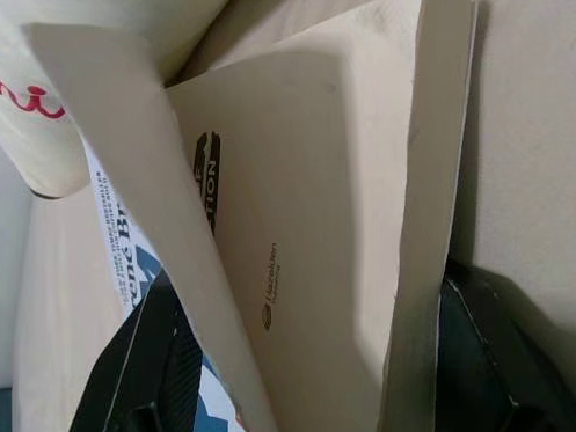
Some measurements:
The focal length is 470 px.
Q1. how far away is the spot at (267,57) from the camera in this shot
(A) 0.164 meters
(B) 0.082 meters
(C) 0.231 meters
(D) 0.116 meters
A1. D

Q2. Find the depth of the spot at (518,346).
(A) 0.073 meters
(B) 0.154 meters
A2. A

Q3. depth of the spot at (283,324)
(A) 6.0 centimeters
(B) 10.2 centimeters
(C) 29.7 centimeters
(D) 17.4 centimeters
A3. B

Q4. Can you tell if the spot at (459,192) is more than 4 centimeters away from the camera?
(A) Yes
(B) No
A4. A

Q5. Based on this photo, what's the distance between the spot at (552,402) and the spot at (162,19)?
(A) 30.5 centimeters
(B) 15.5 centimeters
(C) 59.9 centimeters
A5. B

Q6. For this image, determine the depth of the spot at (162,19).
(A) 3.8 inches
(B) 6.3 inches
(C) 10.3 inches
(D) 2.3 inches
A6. B

